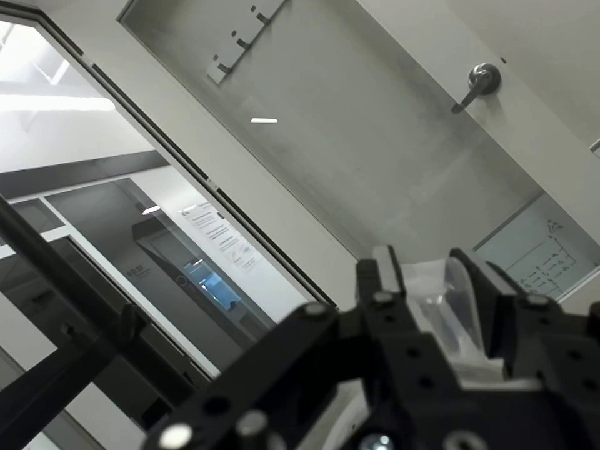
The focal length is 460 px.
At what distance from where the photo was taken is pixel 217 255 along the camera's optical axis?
371.7cm

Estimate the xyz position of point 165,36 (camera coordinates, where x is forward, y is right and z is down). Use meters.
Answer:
(1.806, -0.510, -0.720)

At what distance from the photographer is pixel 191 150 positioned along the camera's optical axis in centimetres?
186.3

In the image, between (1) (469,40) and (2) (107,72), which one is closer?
(1) (469,40)

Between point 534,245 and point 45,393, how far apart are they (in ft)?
5.178

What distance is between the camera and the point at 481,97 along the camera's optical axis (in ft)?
4.913

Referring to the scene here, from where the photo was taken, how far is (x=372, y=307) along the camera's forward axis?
0.122 meters

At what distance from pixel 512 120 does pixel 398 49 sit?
46.5 centimetres

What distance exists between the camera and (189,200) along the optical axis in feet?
12.348

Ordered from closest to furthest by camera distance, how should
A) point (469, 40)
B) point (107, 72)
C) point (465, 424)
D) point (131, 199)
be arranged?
point (465, 424)
point (469, 40)
point (107, 72)
point (131, 199)

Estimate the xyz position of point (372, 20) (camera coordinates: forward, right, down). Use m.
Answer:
(1.588, 0.253, -0.713)

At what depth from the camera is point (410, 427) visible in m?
0.079

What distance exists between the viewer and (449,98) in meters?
1.598

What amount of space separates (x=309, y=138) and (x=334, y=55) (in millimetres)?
319

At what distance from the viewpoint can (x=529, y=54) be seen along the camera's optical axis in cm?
151.6

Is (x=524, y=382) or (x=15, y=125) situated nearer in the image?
(x=524, y=382)

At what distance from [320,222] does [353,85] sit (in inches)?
20.65

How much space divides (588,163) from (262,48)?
3.949ft

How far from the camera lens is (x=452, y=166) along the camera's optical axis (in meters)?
1.670

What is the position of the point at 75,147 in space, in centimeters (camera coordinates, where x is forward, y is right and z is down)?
(299.0, -138.4, -48.0)

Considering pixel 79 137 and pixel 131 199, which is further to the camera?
pixel 131 199

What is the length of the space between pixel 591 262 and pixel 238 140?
1.370 metres

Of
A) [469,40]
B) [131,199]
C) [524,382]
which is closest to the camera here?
[524,382]
